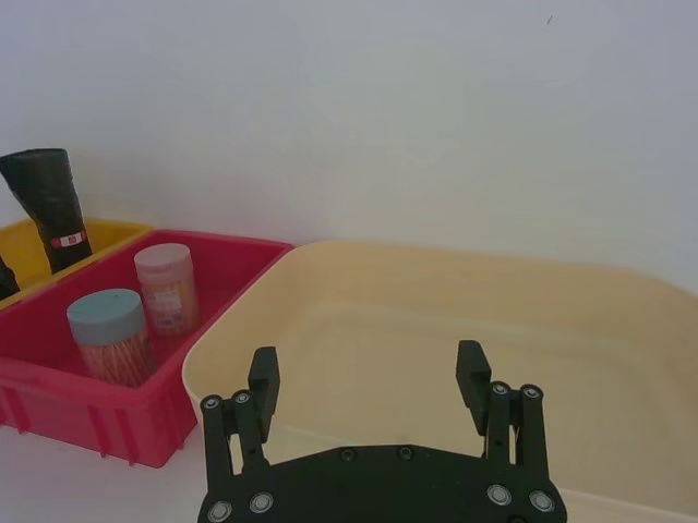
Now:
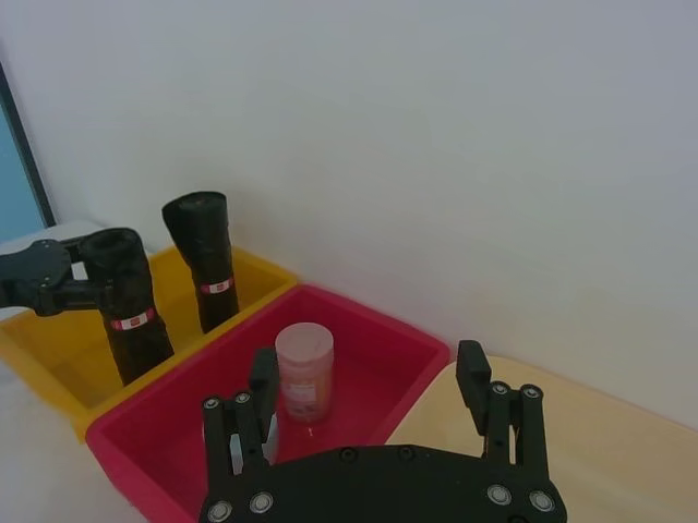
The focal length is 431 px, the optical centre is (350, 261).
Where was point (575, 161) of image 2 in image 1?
[346, 64]
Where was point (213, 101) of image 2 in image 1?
[37, 68]
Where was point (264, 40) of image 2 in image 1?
out of view
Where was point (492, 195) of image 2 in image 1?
[298, 105]
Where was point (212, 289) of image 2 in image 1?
[63, 242]
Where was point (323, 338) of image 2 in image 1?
[180, 249]
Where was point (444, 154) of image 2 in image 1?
[255, 78]
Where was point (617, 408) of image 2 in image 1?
[419, 251]
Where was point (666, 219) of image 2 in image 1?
[411, 94]
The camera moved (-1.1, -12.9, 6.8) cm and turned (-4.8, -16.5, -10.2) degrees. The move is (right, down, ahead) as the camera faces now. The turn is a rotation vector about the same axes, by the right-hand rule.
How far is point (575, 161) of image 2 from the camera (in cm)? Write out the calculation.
In image 1: (346, 64)
Lens distortion: small
Without the rotation = (346, 64) rotated by (4.8, 16.5, 10.2) degrees = (518, 21)
Shift in y = 21 - 161 = -140 px
Pixels from centre = 21 - 261 = -240 px
Depth = (focal length × move down - pixels from centre × move ahead) / shift = (431 × (-12.9) - (-240) × 6.8) / (-140) = (-5559.9 - (-1632)) / (-140) = -3927.9 / (-140) = 28.1 cm
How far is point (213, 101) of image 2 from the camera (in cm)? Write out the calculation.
In image 1: (37, 68)
Lens distortion: small
Without the rotation = (37, 68) rotated by (4.8, 16.5, 10.2) degrees = (224, 15)
Shift in y = 15 - 101 = -86 px
Pixels from centre = 15 - 261 = -246 px
Depth = (focal length × move down - pixels from centre × move ahead) / shift = (431 × (-12.9) - (-246) × 6.8) / (-86) = (-5559.9 - (-1672.8)) / (-86) = -3887.1 / (-86) = 45.2 cm
